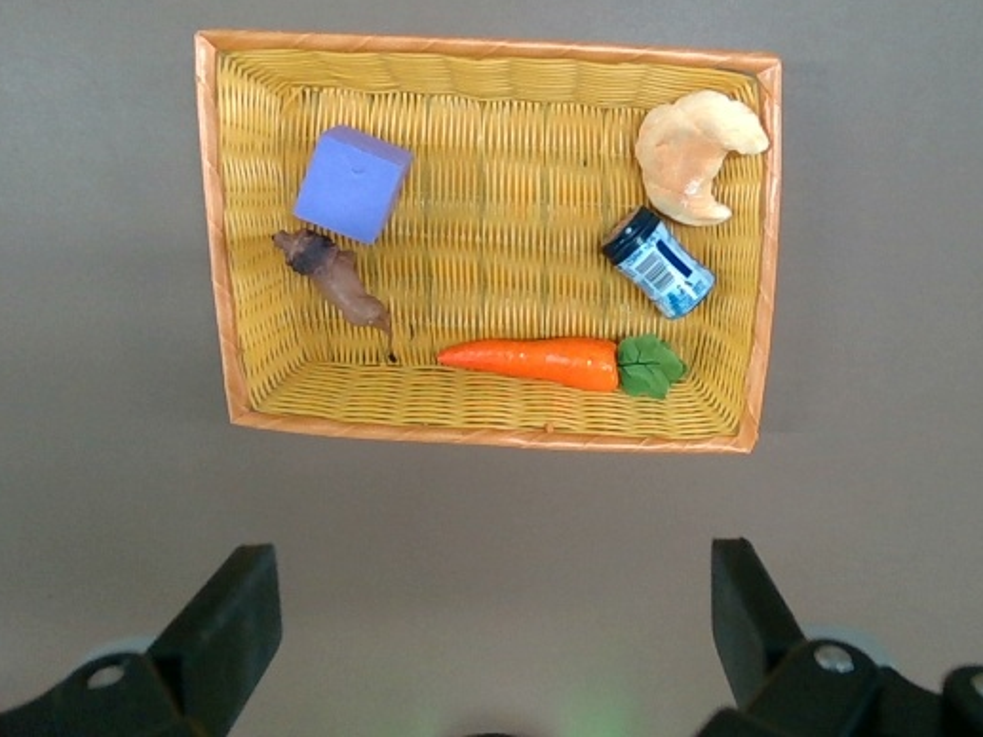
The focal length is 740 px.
The purple cube seen at [358, 171]: how far above or below the gripper axis, as the wrist camera sees it? No need to be exact. 96 mm up
How far are the pincers' tips from the brown basket seen at [518, 130]? No need to be exact. 424 mm
How far should you strafe to line up with the purple cube seen at [358, 171]? No need to be exact. 114 mm left
Depth of the purple cube seen at [358, 171] from the viewer? No need to be exact. 502 mm
